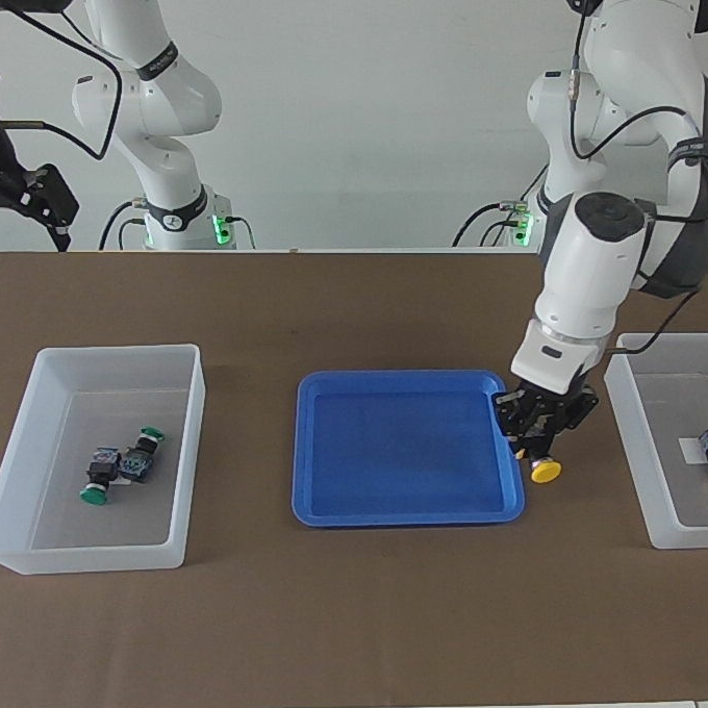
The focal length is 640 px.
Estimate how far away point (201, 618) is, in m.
0.838
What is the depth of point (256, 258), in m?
1.229
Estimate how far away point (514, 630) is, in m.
0.838
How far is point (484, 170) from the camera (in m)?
1.860
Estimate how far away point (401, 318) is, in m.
1.151
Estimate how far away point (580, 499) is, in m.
0.949
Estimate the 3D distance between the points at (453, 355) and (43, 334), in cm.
71.1
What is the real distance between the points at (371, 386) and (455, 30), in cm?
99.3
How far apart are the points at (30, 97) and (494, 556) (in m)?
1.585
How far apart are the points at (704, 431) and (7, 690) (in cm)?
103.6
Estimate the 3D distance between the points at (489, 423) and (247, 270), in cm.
54.4
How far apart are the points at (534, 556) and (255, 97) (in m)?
1.340
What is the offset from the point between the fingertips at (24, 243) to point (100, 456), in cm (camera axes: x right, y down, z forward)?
-1.7, 26.7, 23.3
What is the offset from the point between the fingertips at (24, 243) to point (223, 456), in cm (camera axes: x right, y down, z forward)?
15.6, 27.1, 26.6
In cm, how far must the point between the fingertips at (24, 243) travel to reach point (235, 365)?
42.0
